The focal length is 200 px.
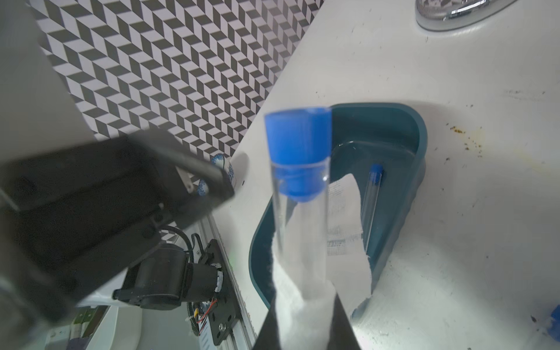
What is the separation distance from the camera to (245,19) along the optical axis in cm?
49.4

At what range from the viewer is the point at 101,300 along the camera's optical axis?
0.273 metres

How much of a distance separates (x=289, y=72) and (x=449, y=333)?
551 mm

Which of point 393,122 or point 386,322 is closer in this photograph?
point 386,322

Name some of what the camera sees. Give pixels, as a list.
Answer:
- clear test tube (298,218)
- white tissue (348,242)

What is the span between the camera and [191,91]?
495 mm

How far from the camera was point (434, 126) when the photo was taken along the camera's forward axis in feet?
0.769

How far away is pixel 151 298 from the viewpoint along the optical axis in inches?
11.14

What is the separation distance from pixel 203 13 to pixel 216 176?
53.0 cm

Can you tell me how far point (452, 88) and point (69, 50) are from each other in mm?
641

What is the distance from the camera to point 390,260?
213mm

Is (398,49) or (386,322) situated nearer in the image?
(386,322)

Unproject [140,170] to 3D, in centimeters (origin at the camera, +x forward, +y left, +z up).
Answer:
(12.9, 10.1, 0.8)

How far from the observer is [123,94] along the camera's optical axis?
0.432 m

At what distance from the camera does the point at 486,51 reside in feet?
0.750

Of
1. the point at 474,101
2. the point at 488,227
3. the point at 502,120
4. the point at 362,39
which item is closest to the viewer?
the point at 488,227

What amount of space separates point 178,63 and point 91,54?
0.495 feet

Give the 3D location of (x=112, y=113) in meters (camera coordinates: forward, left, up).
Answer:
(0.436, 0.405, 0.146)
